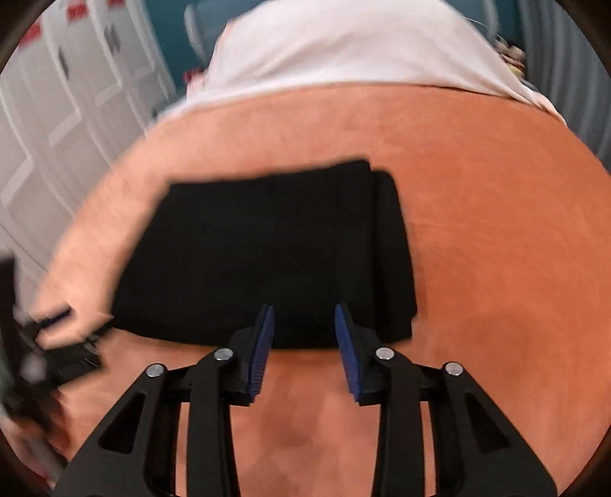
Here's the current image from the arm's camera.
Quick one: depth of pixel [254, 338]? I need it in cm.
8.6 centimetres.
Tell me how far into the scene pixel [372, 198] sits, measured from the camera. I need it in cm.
18.3 centimetres.
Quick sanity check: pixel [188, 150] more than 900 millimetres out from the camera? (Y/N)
N.
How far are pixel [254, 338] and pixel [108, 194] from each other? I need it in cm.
62.7 centimetres.
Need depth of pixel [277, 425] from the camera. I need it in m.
0.135 metres.
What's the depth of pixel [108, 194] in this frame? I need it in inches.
17.2 inches.
